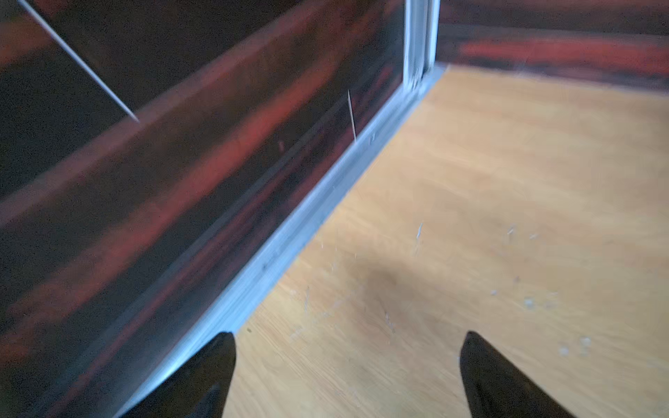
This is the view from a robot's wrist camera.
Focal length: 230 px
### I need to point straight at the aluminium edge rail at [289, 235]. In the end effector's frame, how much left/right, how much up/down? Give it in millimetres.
Left 63 millimeters, down 63 millimeters.

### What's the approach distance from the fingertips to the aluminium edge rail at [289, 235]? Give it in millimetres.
175 millimeters.

